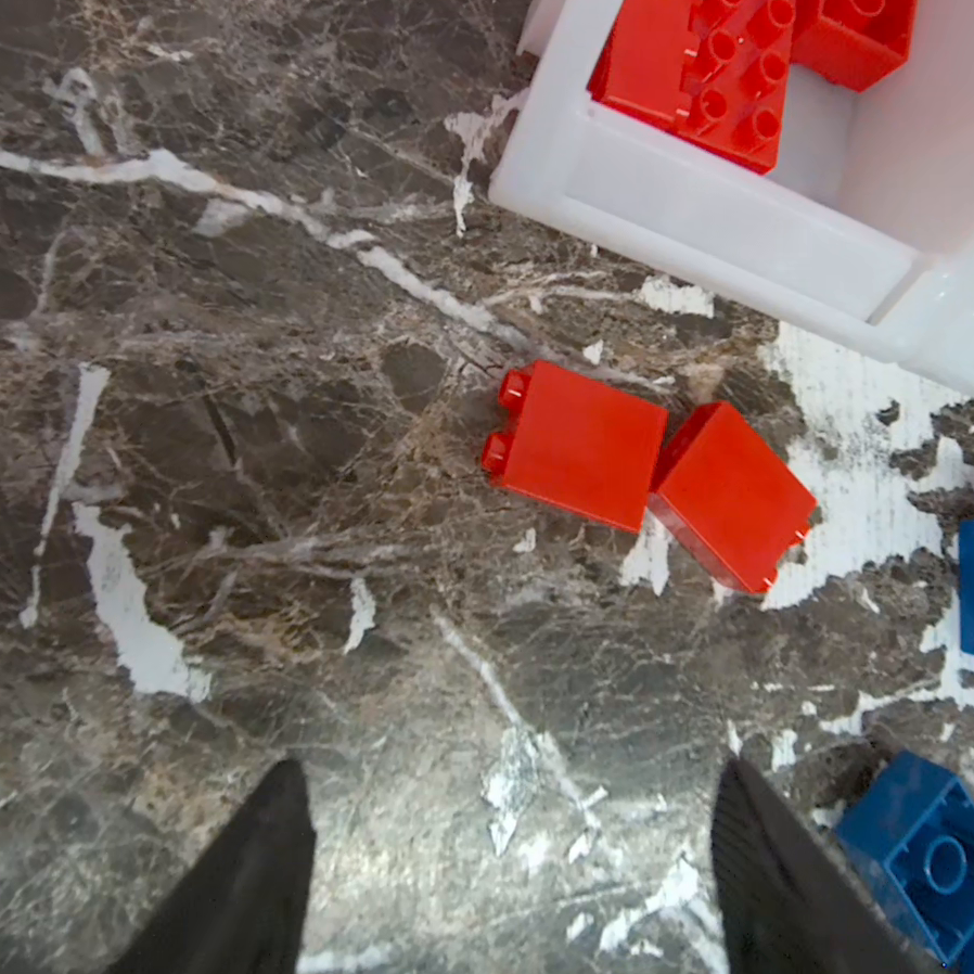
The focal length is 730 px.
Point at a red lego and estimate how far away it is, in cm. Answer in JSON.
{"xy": [574, 452], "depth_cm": 18.5}
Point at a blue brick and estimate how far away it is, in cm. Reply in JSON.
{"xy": [914, 832], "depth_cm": 19.8}
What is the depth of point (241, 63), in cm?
18.8
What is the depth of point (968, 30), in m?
0.20
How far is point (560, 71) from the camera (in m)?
0.15
